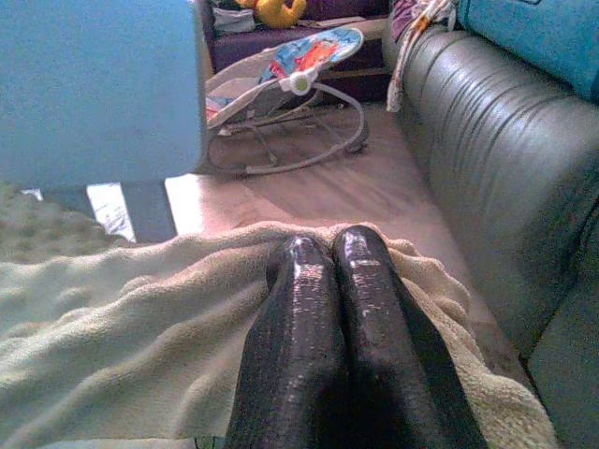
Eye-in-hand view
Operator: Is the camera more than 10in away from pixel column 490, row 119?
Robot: yes
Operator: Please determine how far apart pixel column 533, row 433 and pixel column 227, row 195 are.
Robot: 46.7in
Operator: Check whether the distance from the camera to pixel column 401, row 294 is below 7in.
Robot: yes
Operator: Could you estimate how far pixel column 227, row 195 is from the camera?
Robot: 48.0in
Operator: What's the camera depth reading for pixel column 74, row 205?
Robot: 16.9in
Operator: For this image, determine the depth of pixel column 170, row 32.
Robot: 13.7in
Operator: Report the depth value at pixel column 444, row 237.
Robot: 37.7in
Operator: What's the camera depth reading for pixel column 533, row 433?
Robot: 2.9in
